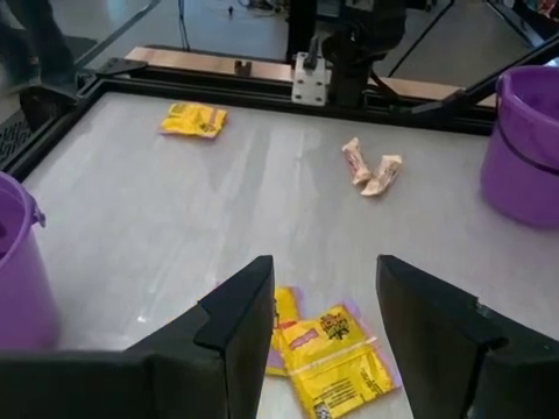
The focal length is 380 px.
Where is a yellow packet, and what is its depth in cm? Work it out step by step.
Position in the image: (192, 118)
Edge pixels: (166, 116), (224, 123)
Size in pixels = sqrt((224 - 166)**2 + (123 - 116)**2) = 58 px
Actual size ~ 7.8 cm
Depth = focal length * actual size / size in pixels = 380 * 7.8 / 58 = 51.1 cm
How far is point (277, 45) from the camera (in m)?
3.004
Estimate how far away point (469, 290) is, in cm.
35.7
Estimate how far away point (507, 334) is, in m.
0.062
